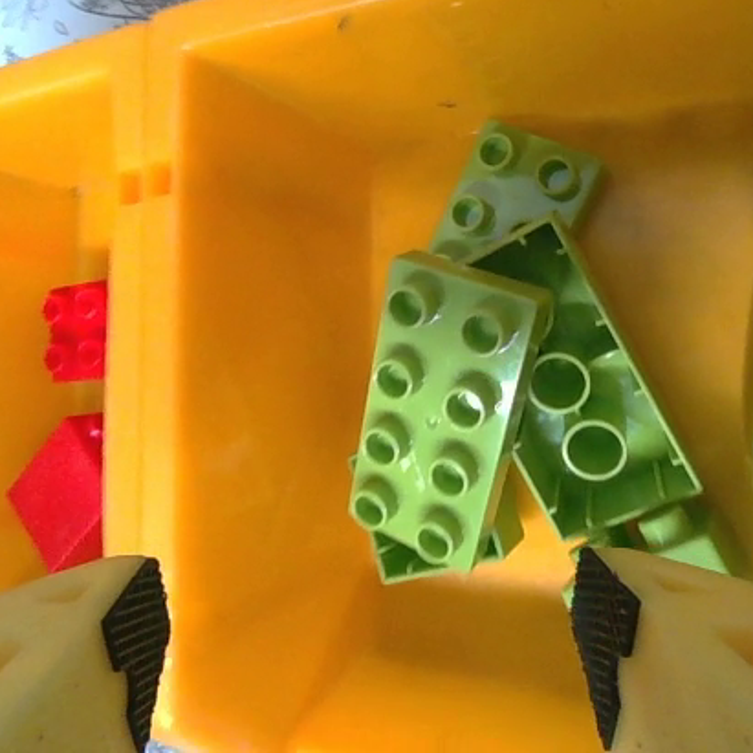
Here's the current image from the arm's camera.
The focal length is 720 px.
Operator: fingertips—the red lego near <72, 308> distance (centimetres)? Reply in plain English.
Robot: Measured from the fingertips, the red lego near <72, 308> is 17.0 centimetres away.
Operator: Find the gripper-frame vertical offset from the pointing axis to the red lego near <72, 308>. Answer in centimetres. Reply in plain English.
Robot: The TCP, moving up or down in gripper coordinates to center on the red lego near <72, 308>, needs to go 2.5 centimetres down.
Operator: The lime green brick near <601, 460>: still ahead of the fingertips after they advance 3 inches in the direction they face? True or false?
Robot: False
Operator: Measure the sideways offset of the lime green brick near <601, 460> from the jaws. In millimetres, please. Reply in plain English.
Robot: The left/right displacement of the lime green brick near <601, 460> relative to the tool tip is 50 millimetres to the right.
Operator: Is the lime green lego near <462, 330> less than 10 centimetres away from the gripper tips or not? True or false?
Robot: True
